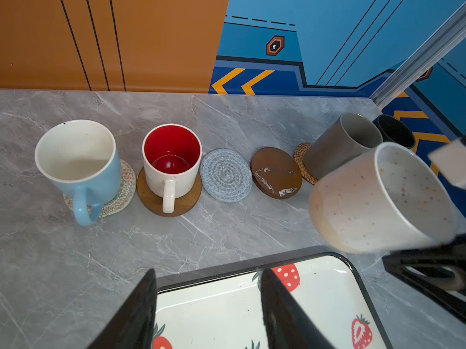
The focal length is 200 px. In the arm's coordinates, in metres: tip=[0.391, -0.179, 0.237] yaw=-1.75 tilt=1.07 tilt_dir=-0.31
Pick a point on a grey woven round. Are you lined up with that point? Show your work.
Grey woven round: at (224, 168)
Going straight down, the gripper lands at: (173, 301)
Error right in the picture ≈ 0.080 m
Error up in the picture ≈ 0.204 m
Picture right, in the arm's axes = (cos(yaw), sin(yaw)) = (cos(-1.75), sin(-1.75)) = (-0.178, -0.984)
Picture up, in the arm's axes = (-sin(yaw), cos(yaw)) = (0.984, -0.178)
Move = error right × picture right + error up × picture up = 0.080 × (-0.178, -0.984) + 0.204 × (0.984, -0.178) = (0.186, -0.115) m
Target = tip + move = (0.391, -0.179) + (0.186, -0.115) = (0.577, -0.294) m
Distance to move = √(0.186² + (-0.115)²) = 0.219 m
Lined up (within 0.02 m)? 0.219 ≥ 0.02, so no
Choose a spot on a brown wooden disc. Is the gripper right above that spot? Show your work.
Brown wooden disc: at (276, 172)
Going straight down, the gripper lands at: (173, 301)
Error right in the picture ≈ 0.186 m
Error up in the picture ≈ 0.203 m
Picture right, in the arm's axes = (cos(yaw), sin(yaw)) = (cos(-1.75), sin(-1.75)) = (-0.178, -0.984)
Picture up, in the arm's axes = (-sin(yaw), cos(yaw)) = (0.984, -0.178)
Move = error right × picture right + error up × picture up = 0.186 × (-0.178, -0.984) + 0.203 × (0.984, -0.178) = (0.167, -0.219) m
Target = tip + move = (0.391, -0.179) + (0.167, -0.219) = (0.558, -0.398) m
Distance to move = √(0.167² + (-0.219)²) = 0.275 m
Lined up (within 0.02 m)? 0.275 ≥ 0.02, so no
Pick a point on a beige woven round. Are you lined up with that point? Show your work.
Beige woven round: at (302, 149)
Going straight down, the gripper lands at: (173, 301)
Error right in the picture ≈ 0.268 m
Error up in the picture ≈ 0.275 m
Picture right, in the arm's axes = (cos(yaw), sin(yaw)) = (cos(-1.75), sin(-1.75)) = (-0.178, -0.984)
Picture up, in the arm's axes = (-sin(yaw), cos(yaw)) = (0.984, -0.178)
Move = error right × picture right + error up × picture up = 0.268 × (-0.178, -0.984) + 0.275 × (0.984, -0.178) = (0.223, -0.313) m
Target = tip + move = (0.391, -0.179) + (0.223, -0.313) = (0.614, -0.492) m
Distance to move = √(0.223² + (-0.313)²) = 0.384 m
Lined up (within 0.02 m)? 0.384 ≥ 0.02, so no
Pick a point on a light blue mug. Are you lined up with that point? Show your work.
Light blue mug: at (76, 157)
Going straight down, the gripper lands at: (173, 301)
Error right in the picture ≈ -0.154 m
Error up in the picture ≈ 0.160 m
Picture right, in the arm's axes = (cos(yaw), sin(yaw)) = (cos(-1.75), sin(-1.75)) = (-0.178, -0.984)
Picture up, in the arm's axes = (-sin(yaw), cos(yaw)) = (0.984, -0.178)
Move = error right × picture right + error up × picture up = -0.154 × (-0.178, -0.984) + 0.160 × (0.984, -0.178) = (0.185, 0.123) m
Target = tip + move = (0.391, -0.179) + (0.185, 0.123) = (0.576, -0.056) m
Distance to move = √(0.185² + 0.123²) = 0.222 m
Lined up (within 0.02 m)? 0.222 ≥ 0.02, so no
